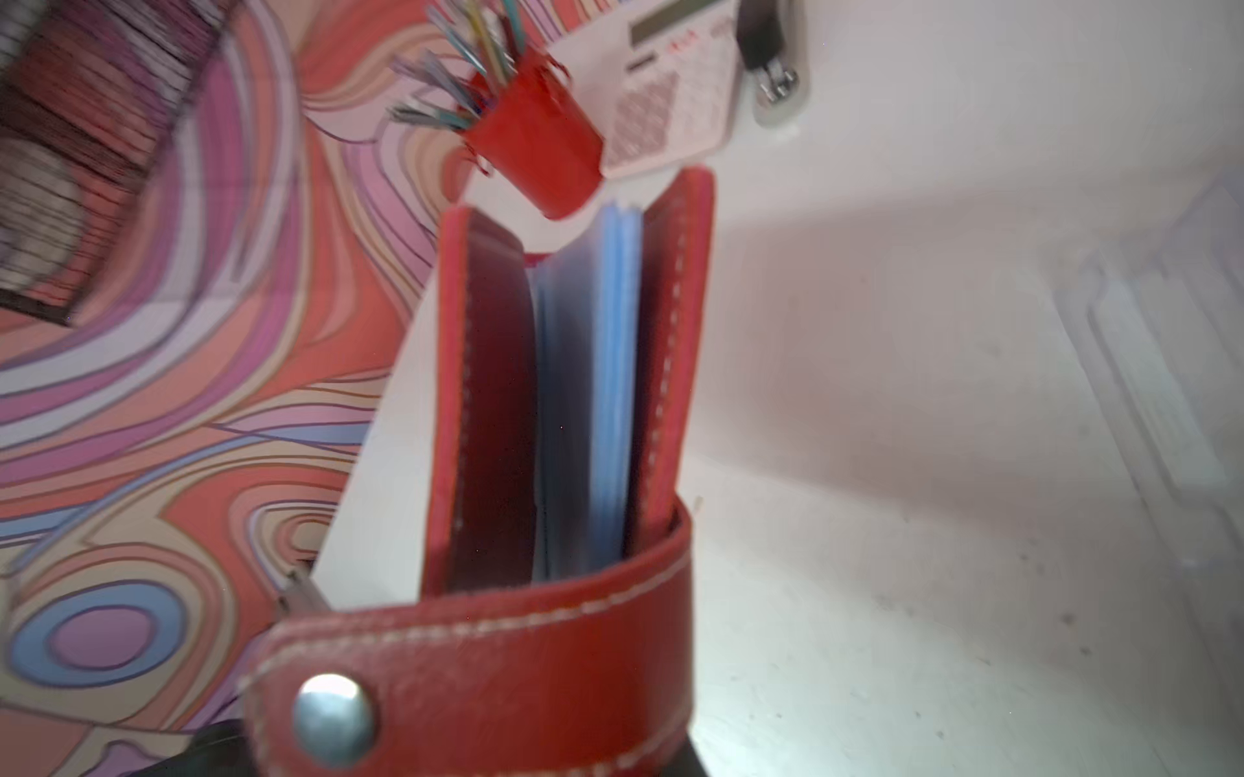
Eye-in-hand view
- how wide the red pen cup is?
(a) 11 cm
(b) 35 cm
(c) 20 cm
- a
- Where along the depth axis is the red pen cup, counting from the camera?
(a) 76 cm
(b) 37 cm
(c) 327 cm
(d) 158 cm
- b
